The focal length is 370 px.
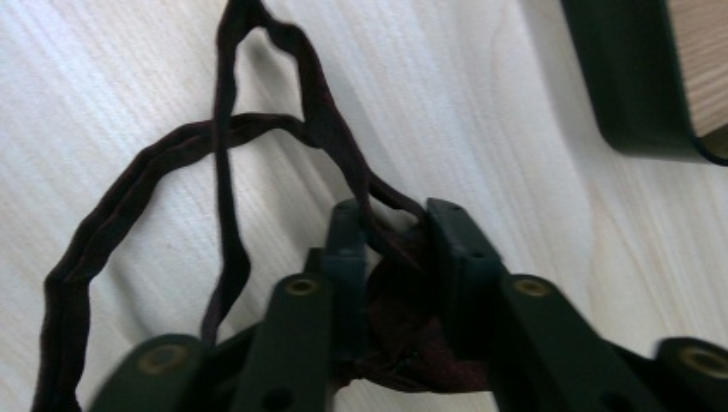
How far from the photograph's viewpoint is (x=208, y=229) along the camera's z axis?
11.1cm

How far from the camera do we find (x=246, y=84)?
0.349ft

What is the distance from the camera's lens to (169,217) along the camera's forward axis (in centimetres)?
10.8

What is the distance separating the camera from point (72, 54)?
97 mm

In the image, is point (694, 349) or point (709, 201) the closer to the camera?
point (694, 349)

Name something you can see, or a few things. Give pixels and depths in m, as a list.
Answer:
- dark strapped cloth (265, 122): 0.107 m

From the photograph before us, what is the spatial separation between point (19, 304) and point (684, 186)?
0.223 m

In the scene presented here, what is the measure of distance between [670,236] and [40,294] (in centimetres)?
21.3

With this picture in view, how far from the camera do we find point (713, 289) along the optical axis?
150 millimetres

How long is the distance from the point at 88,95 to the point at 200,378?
8.7 cm

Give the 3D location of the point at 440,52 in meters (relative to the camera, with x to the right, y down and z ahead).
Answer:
(0.024, -0.047, 0.115)

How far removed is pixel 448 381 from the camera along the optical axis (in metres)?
0.089

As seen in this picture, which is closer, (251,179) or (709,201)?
(251,179)

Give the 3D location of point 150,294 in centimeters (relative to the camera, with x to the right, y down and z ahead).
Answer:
(-6.4, 2.7, 11.1)

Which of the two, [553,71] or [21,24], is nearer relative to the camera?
[21,24]

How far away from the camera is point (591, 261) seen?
13.7 cm

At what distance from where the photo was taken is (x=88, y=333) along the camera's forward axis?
0.109 m

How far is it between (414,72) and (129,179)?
0.088 meters
